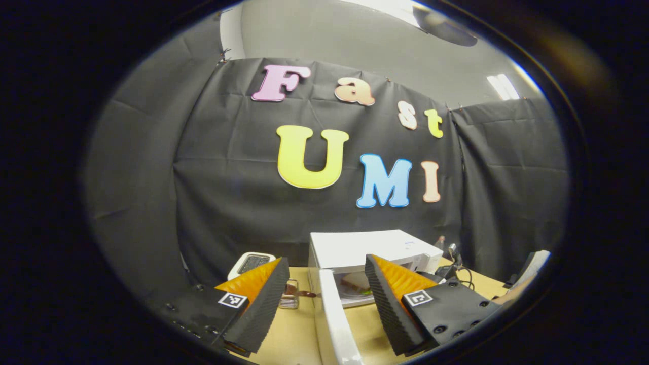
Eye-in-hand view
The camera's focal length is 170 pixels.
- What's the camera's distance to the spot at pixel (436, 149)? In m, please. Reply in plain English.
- It's roughly 1.007m from the lens.
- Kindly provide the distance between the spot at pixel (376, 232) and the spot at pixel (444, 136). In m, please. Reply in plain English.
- About 1.109m apart.
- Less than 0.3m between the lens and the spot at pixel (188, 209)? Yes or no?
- no
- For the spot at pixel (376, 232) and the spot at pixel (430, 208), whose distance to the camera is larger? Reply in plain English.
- The more distant is the spot at pixel (430, 208).
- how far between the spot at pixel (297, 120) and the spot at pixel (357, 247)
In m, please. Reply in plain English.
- It comes to 0.716m.
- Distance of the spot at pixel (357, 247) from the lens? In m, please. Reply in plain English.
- The camera is 0.513m from the spot at pixel (357, 247).
